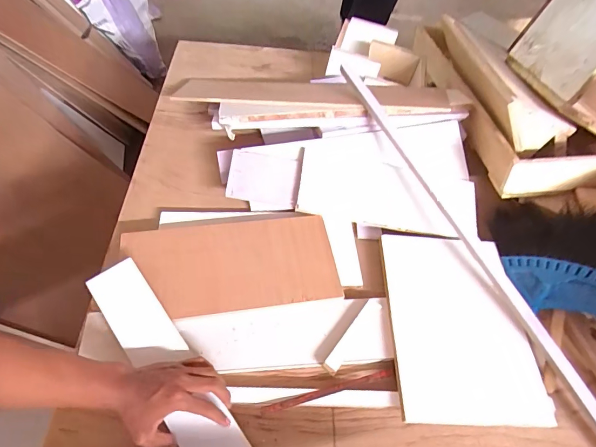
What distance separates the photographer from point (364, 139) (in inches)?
33.89

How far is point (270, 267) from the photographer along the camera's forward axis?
28.58 inches

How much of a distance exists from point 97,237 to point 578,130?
1.408 metres

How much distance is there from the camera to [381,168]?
0.839 meters

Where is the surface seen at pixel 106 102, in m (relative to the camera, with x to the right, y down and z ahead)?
(-0.802, -0.508, 1.608)

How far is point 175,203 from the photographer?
2.641 ft

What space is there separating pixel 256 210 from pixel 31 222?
860 millimetres

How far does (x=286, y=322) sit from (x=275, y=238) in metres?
0.162

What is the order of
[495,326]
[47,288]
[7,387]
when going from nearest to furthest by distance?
[7,387], [495,326], [47,288]

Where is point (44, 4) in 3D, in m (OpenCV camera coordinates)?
(-1.011, -0.873, 1.530)

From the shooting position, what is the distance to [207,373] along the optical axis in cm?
57.0

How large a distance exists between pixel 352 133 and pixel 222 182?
0.311 metres

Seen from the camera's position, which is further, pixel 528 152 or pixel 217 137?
pixel 217 137

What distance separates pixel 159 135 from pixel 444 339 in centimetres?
76.3

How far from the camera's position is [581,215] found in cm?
73.7

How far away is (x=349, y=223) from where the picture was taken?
0.807m

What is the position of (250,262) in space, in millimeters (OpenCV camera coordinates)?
(-90, 74, 725)

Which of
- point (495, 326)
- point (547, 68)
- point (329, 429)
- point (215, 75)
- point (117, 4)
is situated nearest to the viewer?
point (329, 429)

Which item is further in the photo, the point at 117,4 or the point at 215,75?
the point at 117,4

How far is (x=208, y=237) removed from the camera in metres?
0.728

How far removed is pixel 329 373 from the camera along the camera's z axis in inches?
25.19

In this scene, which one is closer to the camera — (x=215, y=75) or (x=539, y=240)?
(x=539, y=240)

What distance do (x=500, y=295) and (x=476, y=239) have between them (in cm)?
12.1
